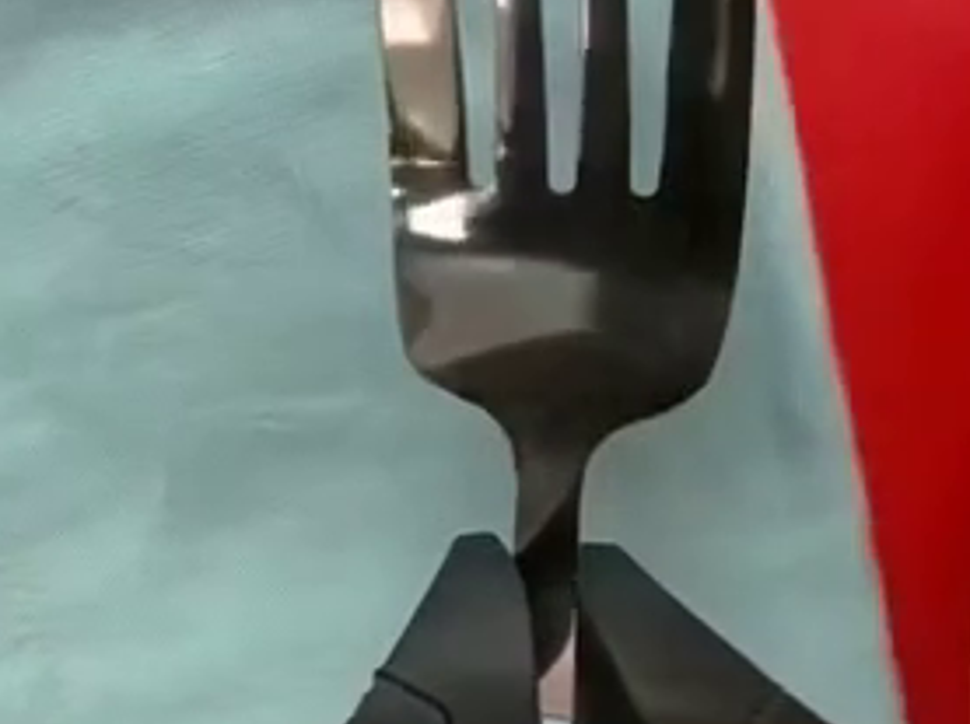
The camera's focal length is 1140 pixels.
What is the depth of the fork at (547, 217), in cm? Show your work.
True size ≈ 3.1 cm
Opposite edges: (395, 221), (741, 213)
Size in pixels = sqrt((741 - 395)^2 + (221 - 213)^2) = 346 px
Distance from the camera = focal length * true size / size in pixels = 1140 * 3.1 / 346 = 10.2 cm
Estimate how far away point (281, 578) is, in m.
0.138
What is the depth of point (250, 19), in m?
0.111
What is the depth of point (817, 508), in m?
0.134
